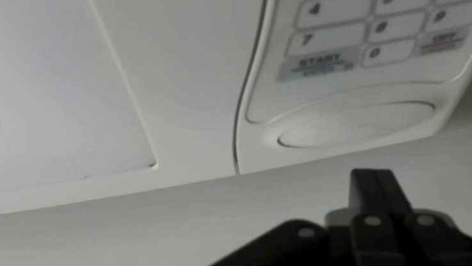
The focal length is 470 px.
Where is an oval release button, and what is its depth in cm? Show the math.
Pixel: (359, 123)
Endpoints: (278, 141), (433, 110)
Size in the image = sqrt((433 - 278)**2 + (141 - 110)**2) = 158 px
True size ~ 6.3 cm
Depth = focal length * true size / size in the image = 470 * 6.3 / 158 = 18.7 cm
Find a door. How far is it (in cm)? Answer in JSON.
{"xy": [172, 65], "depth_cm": 13.4}
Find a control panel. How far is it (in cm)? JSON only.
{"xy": [377, 27], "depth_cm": 14.0}
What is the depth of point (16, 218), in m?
0.219
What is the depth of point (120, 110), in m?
0.150
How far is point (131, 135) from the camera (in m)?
0.164
